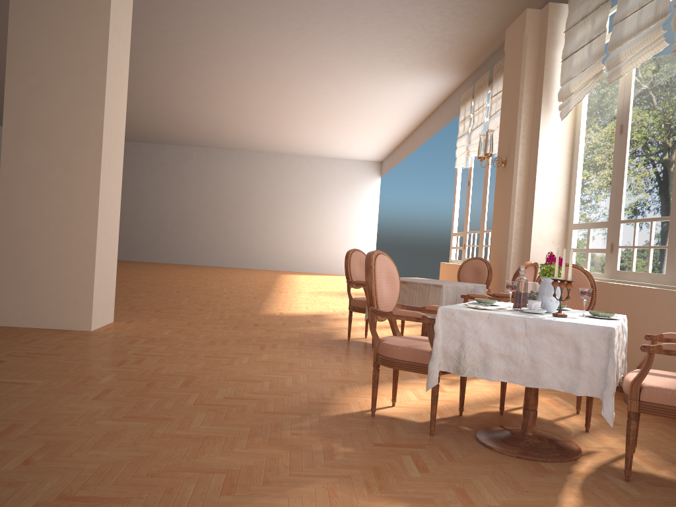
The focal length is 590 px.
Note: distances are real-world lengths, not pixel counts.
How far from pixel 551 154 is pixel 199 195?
51.6 feet

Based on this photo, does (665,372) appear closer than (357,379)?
Yes

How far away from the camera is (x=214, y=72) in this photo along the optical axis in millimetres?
10805

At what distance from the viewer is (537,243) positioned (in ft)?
18.9

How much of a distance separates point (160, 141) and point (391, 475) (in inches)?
727

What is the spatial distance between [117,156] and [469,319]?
438cm

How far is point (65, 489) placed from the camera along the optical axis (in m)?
2.09

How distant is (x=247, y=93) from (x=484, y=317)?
34.4 ft

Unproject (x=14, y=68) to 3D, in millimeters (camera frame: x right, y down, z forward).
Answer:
(-2932, -1745, 5311)

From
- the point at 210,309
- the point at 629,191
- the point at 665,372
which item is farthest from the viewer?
the point at 210,309

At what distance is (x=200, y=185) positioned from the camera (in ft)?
65.1

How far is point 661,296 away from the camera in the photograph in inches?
156

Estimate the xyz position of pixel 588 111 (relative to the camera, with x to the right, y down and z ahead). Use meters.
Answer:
(2.35, -1.40, 5.50)

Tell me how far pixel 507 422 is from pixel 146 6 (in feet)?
23.7

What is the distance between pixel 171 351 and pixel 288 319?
2596 millimetres

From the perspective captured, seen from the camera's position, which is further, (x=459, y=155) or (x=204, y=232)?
(x=204, y=232)

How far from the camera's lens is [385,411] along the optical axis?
339cm

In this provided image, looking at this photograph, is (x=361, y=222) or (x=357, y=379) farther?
(x=361, y=222)

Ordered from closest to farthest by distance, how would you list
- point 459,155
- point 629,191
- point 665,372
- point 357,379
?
point 665,372
point 357,379
point 629,191
point 459,155

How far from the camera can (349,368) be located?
4.54 m

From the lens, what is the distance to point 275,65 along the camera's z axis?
1011cm

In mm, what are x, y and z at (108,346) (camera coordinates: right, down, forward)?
(-1857, 698, 4738)

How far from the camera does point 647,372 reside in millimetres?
2505
